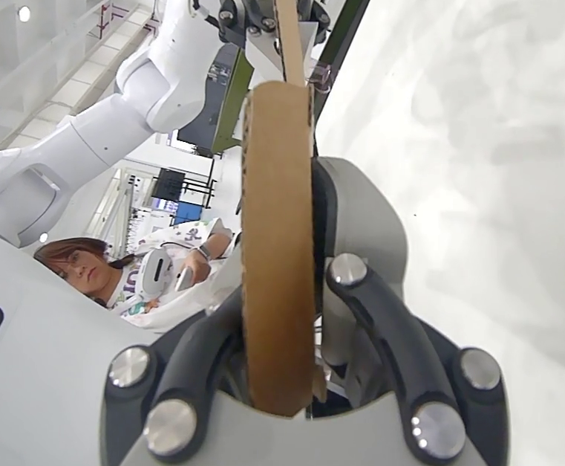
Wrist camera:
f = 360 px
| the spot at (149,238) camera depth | 120.0 cm |
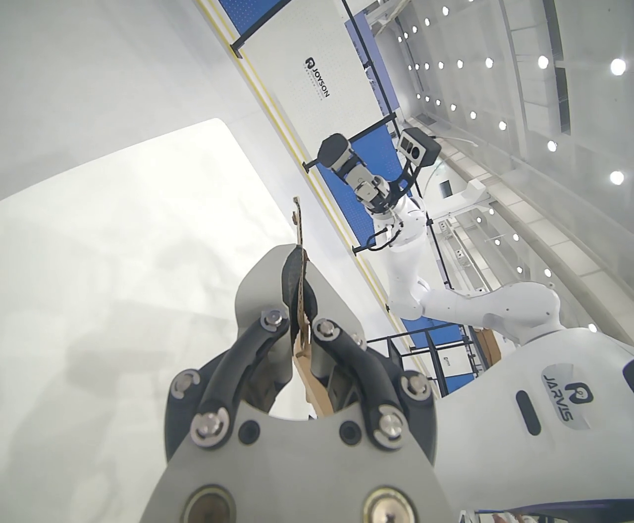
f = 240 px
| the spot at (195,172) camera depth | 44.6 cm |
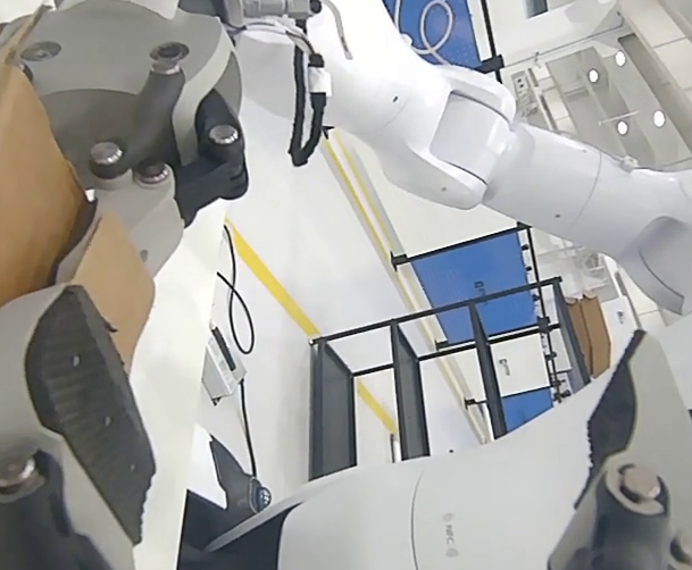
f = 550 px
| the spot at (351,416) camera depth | 244.6 cm |
